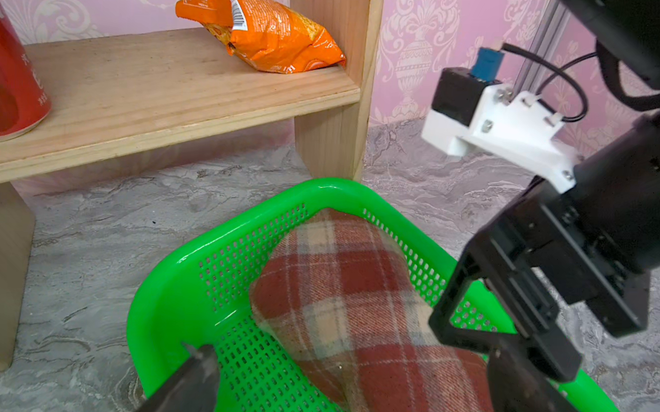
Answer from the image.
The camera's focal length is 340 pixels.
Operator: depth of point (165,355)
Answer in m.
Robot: 0.300 m from the camera.
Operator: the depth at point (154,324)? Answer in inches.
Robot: I'd say 11.9 in.
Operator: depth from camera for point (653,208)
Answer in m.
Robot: Maybe 0.138 m.
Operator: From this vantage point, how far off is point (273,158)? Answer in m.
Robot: 0.591 m or so.
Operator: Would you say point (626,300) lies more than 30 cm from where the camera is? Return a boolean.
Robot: false
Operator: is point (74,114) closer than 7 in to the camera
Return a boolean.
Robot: false
